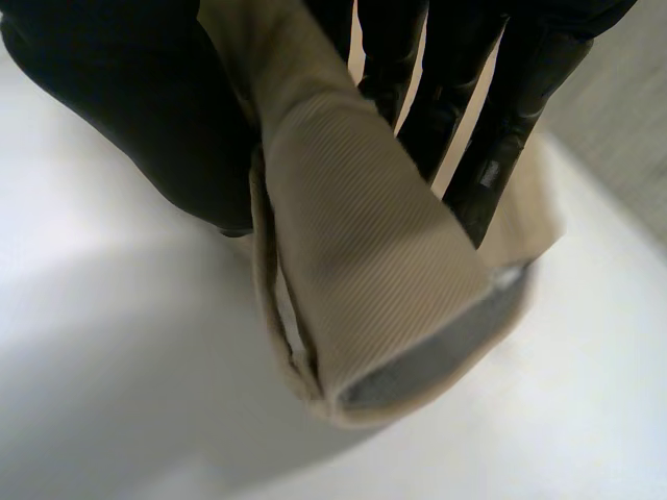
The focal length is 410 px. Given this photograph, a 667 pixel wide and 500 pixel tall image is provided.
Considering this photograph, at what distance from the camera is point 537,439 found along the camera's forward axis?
206mm

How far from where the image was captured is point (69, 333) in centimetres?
12.7

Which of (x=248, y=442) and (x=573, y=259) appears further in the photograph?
(x=573, y=259)

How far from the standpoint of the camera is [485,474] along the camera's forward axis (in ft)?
0.579

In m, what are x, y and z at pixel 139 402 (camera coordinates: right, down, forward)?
(-0.058, 0.048, 0.124)

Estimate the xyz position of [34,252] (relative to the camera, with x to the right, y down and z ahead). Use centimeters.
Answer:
(-9.8, 0.2, 13.5)

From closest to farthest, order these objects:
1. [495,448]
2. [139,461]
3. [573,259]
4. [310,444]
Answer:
[139,461] < [310,444] < [495,448] < [573,259]

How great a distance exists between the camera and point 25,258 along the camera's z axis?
0.436 ft

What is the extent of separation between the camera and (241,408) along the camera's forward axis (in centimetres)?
14.0

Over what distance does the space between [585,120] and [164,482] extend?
0.703 m

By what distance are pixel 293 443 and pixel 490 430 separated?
10.5cm

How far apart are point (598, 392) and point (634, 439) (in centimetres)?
3.0

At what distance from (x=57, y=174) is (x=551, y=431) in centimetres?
26.1

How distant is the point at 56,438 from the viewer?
0.112 m

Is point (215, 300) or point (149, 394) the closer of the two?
point (149, 394)

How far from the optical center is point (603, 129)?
0.597m

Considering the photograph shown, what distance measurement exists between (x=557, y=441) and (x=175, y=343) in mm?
199

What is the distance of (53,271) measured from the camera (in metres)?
0.135

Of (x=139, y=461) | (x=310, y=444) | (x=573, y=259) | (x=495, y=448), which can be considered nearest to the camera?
(x=139, y=461)

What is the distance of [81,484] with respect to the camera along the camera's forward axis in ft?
0.358

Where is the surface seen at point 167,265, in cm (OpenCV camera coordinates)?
(-6.2, 0.7, 15.6)

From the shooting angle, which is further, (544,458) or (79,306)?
(544,458)

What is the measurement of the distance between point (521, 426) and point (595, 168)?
550mm
